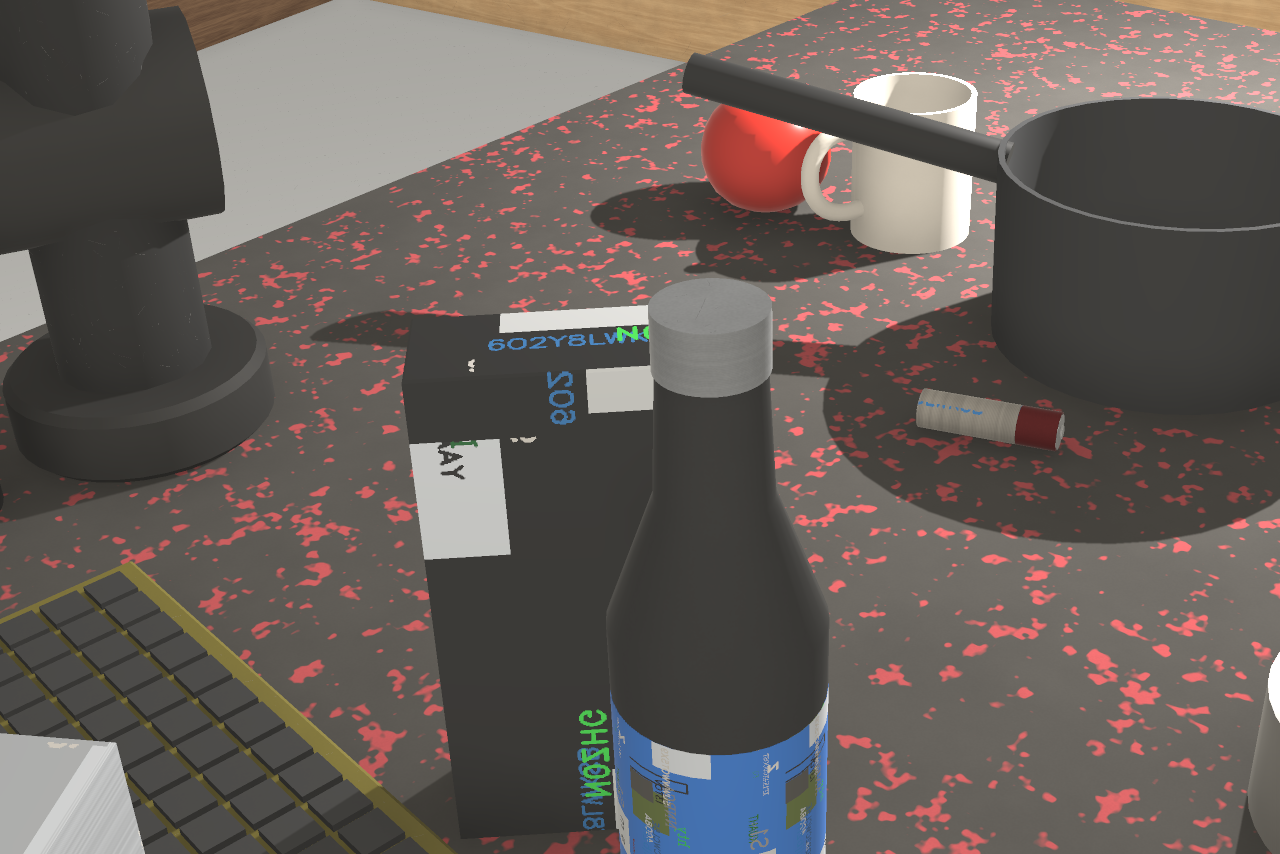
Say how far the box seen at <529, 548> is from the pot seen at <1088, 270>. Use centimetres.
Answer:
~37.1 cm
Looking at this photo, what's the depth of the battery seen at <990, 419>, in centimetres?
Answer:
~78.1 cm
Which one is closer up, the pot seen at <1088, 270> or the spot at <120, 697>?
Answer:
the spot at <120, 697>
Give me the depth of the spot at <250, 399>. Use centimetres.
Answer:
~81.2 cm
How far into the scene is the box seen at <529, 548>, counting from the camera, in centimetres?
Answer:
~52.5 cm
